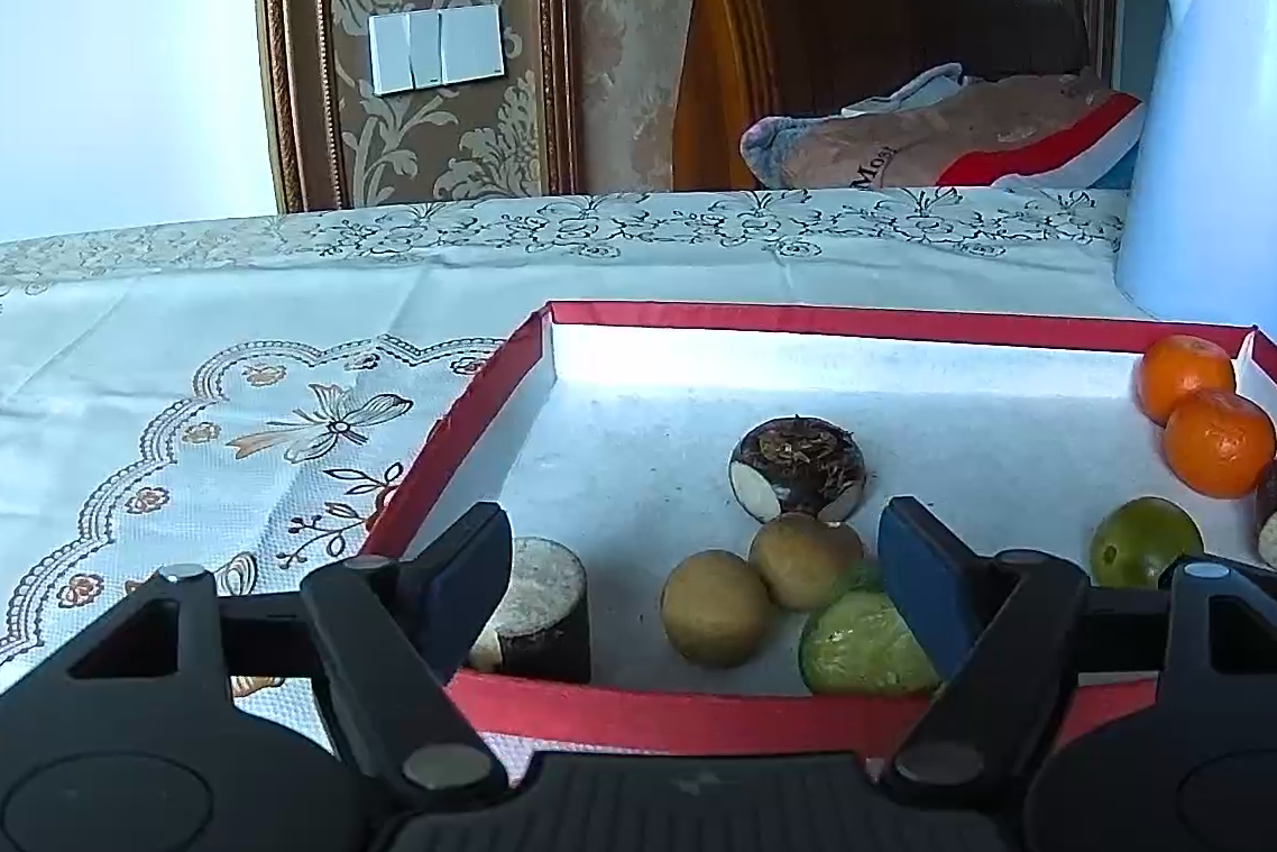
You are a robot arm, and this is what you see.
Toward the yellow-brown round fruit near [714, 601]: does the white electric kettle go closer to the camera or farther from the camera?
Closer.
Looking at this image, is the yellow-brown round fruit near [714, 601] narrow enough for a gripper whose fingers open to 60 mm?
Yes.
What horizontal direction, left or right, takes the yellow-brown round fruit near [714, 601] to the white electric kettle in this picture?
Right.
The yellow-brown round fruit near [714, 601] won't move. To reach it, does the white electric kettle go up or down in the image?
Down.
